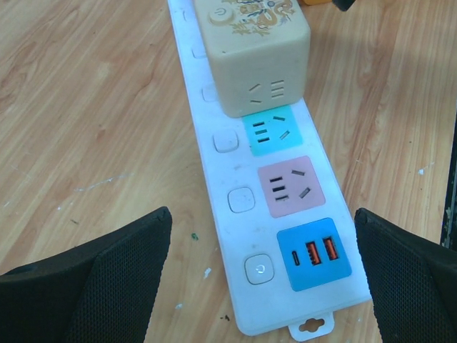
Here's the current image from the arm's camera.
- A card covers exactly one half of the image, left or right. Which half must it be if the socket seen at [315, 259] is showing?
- Left.
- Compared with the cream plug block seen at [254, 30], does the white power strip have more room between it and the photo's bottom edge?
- No.
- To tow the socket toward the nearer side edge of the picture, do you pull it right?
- Yes.
